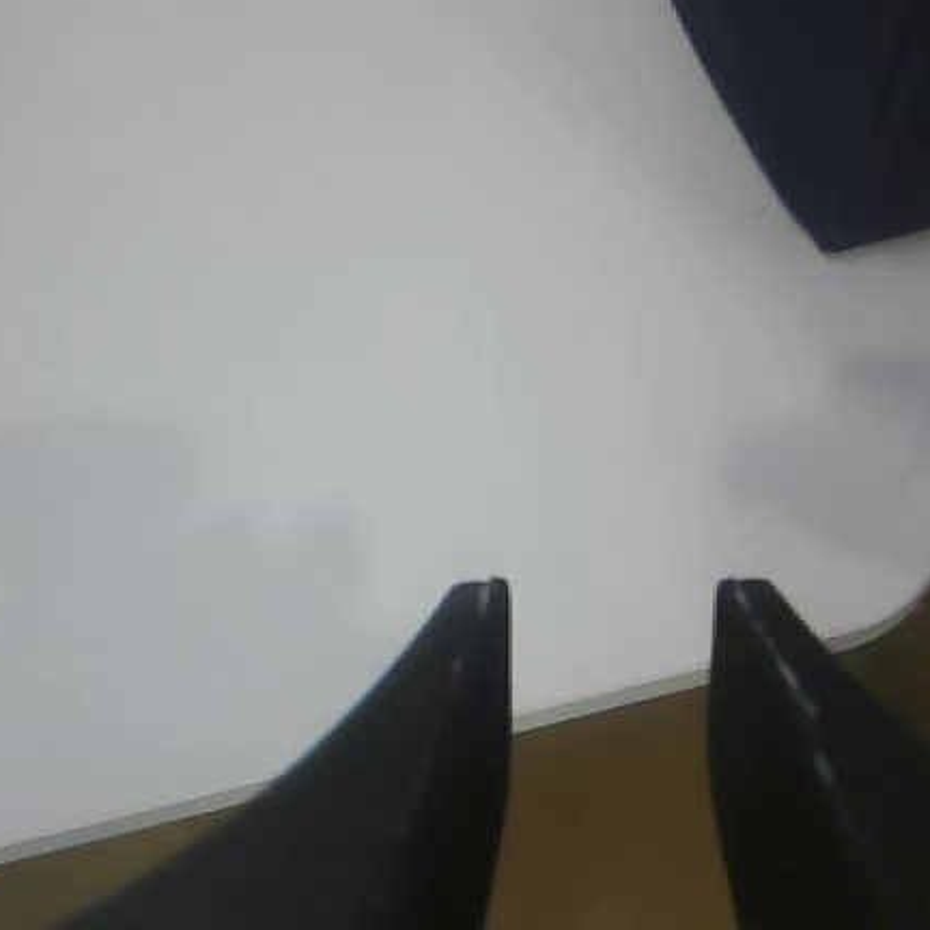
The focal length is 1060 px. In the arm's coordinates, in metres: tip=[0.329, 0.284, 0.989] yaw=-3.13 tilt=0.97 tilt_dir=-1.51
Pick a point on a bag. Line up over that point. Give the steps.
Bag: pixel (922, 59)
Spot straight below the gripper: (646, 925)
Offset right in the image ≈ 0.090 m
Offset up in the image ≈ 0.227 m
Image right, in the arm's axes = (cos(yaw), sin(yaw)) = (cos(-3.13), sin(-3.13)) = (-1.000, -0.012)
Image up, in the arm's axes = (-sin(yaw), cos(yaw)) = (0.012, -1.000)
Move = offset right · image right + offset up · image up = 0.090 · (-1.000, -0.012) + 0.227 · (0.012, -1.000) = (-0.087, -0.228) m
New position = tip + move = (0.329, 0.284) + (-0.087, -0.228) = (0.242, 0.056) m
Distance to move = √((-0.087)² + (-0.228)²) = 0.244 m
Lined up to begin with (within 0.02 m)? 0.244 ≥ 0.02, so no
